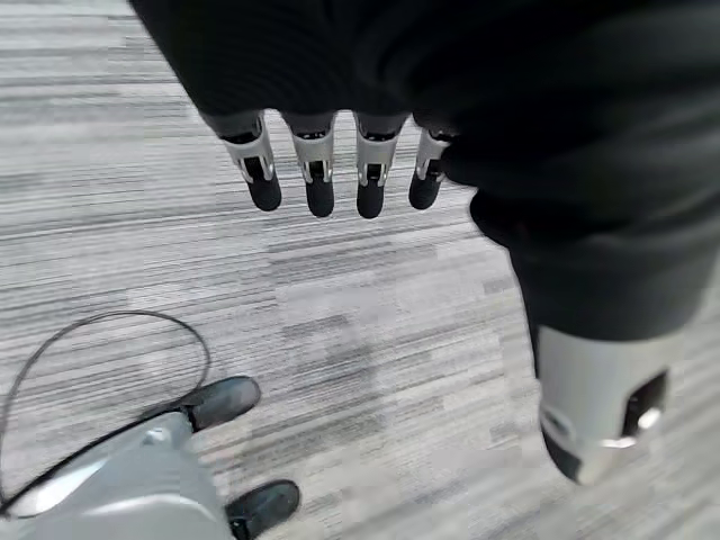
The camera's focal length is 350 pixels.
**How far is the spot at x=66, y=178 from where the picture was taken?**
~55.8 centimeters

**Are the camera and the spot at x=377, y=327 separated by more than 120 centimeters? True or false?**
False

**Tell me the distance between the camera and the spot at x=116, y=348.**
~56.1 centimeters

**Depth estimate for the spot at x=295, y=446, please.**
~62.9 centimeters

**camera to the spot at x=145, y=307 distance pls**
~57.5 centimeters

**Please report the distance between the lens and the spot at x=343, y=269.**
~67.4 centimeters

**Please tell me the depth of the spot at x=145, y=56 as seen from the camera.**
~60.3 centimeters

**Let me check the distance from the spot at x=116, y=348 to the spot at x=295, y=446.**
~33.4 centimeters

